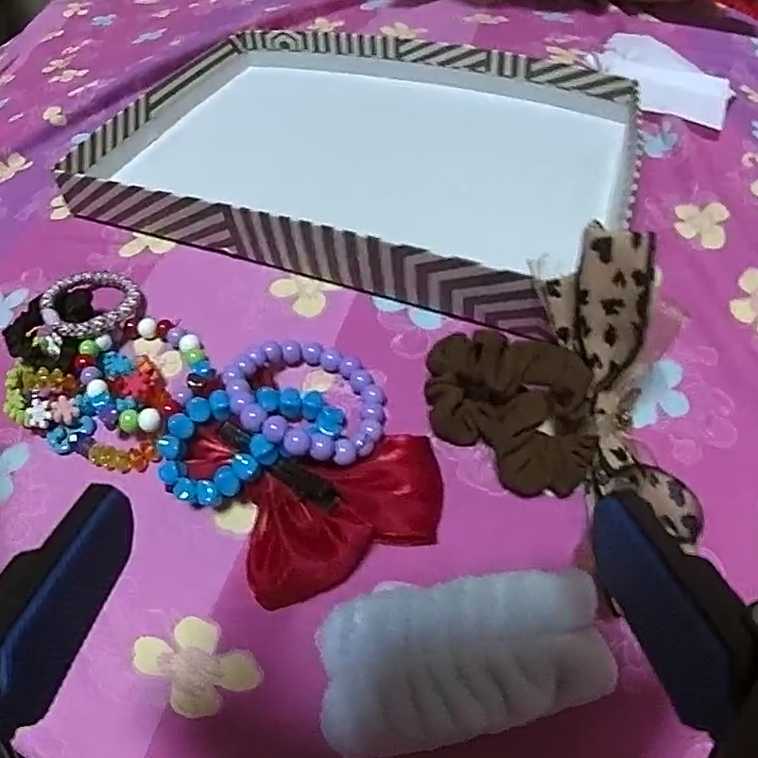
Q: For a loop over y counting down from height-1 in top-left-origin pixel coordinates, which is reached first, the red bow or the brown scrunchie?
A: the red bow
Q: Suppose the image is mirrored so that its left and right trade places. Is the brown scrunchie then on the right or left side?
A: left
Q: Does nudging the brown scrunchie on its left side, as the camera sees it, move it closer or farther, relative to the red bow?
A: farther
